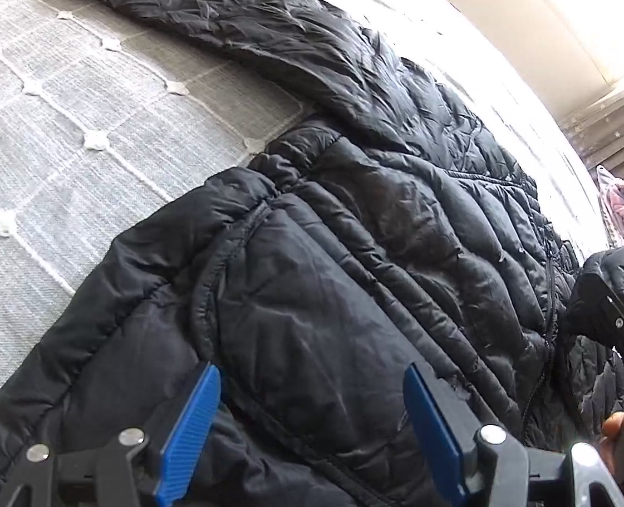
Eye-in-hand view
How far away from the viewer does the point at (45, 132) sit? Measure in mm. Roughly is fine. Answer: 150mm.
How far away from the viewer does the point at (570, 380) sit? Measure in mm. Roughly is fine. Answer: 249mm.
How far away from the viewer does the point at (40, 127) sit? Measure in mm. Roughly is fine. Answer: 149mm.
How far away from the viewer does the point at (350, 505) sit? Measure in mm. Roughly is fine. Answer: 117mm.
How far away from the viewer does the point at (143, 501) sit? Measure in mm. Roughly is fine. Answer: 50mm.
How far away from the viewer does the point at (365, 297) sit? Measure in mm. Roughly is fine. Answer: 162mm.
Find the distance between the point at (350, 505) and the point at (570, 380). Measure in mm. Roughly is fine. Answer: 271mm.
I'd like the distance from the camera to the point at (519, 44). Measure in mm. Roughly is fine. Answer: 1575mm.
